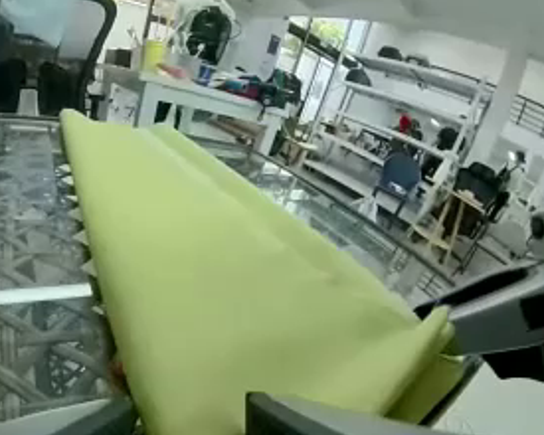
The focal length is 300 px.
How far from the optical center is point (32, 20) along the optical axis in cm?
61.1

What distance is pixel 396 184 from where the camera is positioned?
337.5 cm

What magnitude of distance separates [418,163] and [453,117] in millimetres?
861

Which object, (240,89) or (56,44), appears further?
(240,89)

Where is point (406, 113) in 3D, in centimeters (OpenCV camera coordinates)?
(187.0, -142.2, 409.9)

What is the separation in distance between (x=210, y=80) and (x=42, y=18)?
2.052 ft

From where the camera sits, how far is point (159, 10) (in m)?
4.911

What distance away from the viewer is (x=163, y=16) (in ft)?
16.419

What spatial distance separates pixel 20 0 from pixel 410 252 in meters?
1.111

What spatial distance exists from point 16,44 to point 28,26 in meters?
0.209

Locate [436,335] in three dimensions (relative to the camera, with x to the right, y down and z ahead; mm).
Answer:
(104, 68, 173)

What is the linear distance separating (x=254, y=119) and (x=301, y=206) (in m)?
0.730

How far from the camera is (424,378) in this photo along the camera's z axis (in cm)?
16.6

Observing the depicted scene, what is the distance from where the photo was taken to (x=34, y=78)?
32.05 inches

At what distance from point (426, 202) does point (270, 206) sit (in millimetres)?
3464

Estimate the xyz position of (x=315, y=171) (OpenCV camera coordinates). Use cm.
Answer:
(66.7, -70.7, 467.3)

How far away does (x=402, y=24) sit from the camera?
4072mm

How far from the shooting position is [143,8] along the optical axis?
4.714 m

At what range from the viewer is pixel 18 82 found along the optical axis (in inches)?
30.06
